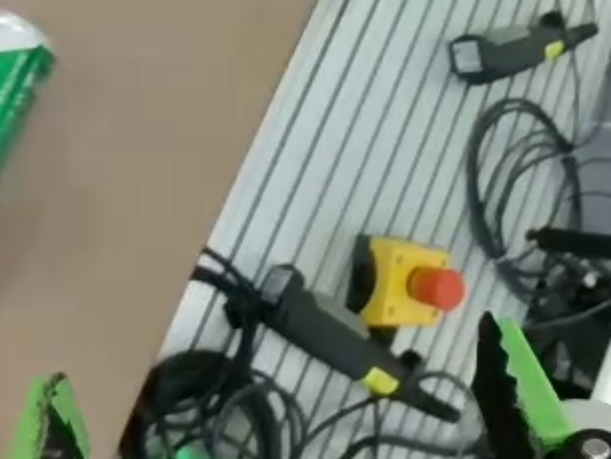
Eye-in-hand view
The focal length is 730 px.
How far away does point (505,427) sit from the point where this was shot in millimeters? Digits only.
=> 126
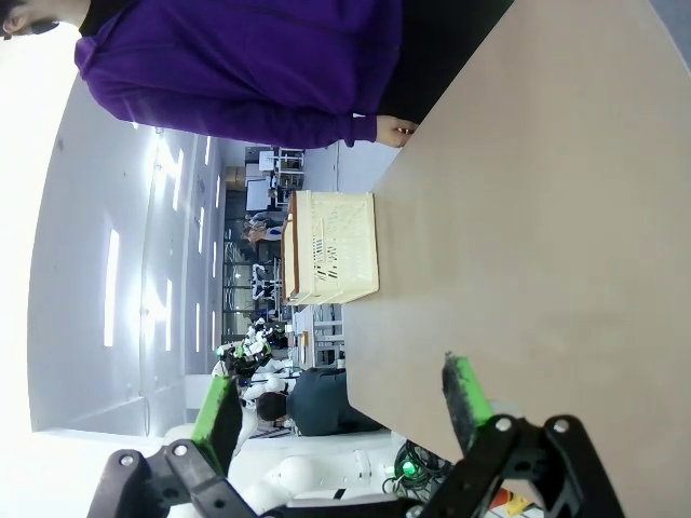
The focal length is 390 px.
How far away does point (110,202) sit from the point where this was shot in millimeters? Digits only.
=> 3007
